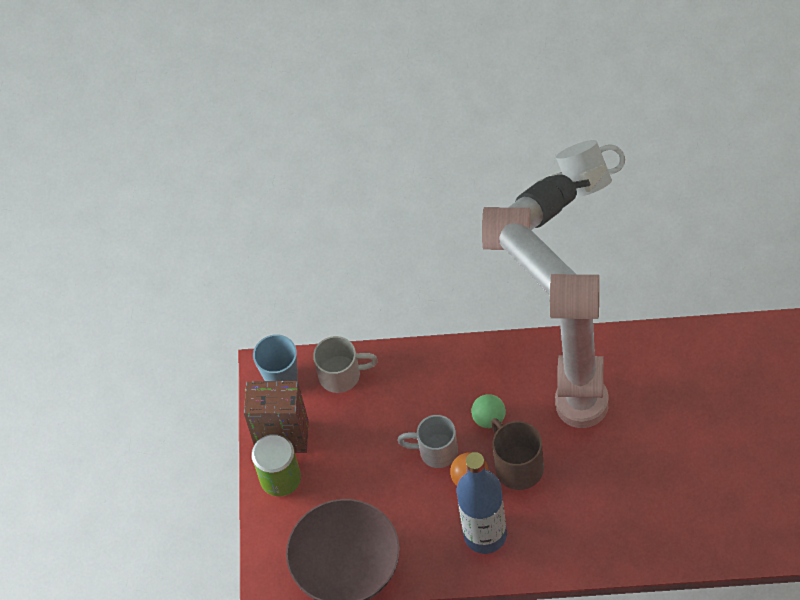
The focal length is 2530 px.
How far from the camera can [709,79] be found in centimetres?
582.6

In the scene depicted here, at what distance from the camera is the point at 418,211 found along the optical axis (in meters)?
5.724

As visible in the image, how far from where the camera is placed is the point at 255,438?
4.505 metres

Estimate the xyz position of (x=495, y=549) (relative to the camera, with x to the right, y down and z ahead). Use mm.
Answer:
(167, 435, 4419)

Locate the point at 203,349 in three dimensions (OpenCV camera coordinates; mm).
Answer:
(-434, 109, 5600)

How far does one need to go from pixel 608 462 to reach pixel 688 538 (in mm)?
201

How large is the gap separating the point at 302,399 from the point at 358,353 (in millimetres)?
144

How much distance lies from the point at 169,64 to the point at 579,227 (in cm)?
107.1

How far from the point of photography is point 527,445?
4504 mm

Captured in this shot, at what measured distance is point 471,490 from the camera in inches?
166.93

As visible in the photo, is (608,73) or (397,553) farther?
(608,73)

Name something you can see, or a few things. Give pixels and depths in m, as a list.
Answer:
- mug (339, 364): 4.627 m

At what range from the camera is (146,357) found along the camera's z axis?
5.603 meters

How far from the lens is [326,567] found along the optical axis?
443.5 centimetres

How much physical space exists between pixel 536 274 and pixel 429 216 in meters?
1.543

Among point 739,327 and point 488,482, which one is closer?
point 488,482

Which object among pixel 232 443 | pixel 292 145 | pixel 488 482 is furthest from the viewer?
pixel 292 145

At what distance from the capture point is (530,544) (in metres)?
4.427
